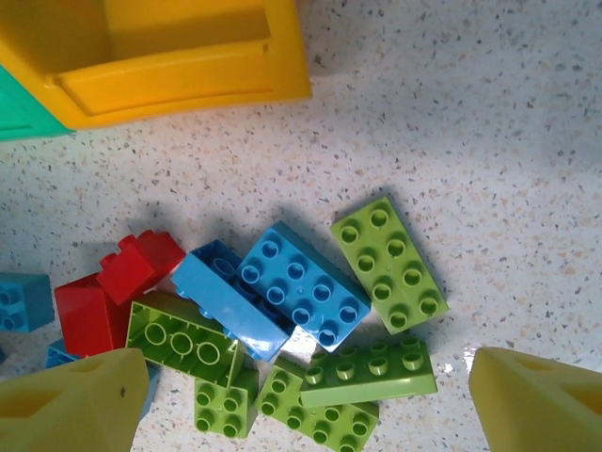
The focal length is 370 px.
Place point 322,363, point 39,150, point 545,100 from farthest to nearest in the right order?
1. point 39,150
2. point 322,363
3. point 545,100

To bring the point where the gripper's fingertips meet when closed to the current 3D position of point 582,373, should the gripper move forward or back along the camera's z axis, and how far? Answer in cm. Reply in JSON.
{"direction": "back", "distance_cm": 1.9}

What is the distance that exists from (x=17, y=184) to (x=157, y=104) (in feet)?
0.443

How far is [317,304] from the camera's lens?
0.593 ft

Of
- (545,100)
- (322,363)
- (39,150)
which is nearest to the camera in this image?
(545,100)

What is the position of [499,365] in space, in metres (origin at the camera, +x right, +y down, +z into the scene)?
(0.044, 0.030, 0.081)

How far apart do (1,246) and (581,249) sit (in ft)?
1.100

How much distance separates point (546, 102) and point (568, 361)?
124 millimetres

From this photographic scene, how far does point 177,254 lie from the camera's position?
207 mm

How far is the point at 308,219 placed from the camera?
0.193 meters

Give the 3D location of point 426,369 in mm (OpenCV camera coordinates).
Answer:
(56, 63, 166)

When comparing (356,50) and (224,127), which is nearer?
(356,50)

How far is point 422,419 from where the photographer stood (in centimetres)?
20.0

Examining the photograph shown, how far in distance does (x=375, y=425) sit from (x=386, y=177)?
131 mm

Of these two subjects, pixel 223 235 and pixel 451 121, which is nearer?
pixel 451 121

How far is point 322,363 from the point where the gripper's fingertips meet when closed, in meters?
0.105

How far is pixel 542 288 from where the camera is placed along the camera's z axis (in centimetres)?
17.5

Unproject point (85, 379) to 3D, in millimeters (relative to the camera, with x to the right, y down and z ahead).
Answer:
(-43, 30, 73)

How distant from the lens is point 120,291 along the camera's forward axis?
7.42 inches

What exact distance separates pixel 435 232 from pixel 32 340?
0.268 metres

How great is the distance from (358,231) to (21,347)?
246 millimetres

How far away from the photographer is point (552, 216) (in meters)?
0.169

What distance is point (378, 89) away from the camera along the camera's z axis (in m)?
0.175

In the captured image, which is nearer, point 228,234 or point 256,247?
point 256,247

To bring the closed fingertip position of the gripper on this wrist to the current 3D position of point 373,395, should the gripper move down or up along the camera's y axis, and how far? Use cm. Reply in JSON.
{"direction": "down", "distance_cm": 4.2}

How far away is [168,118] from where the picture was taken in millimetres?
200

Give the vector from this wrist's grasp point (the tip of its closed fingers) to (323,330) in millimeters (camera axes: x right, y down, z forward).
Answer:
(9, 14, 84)
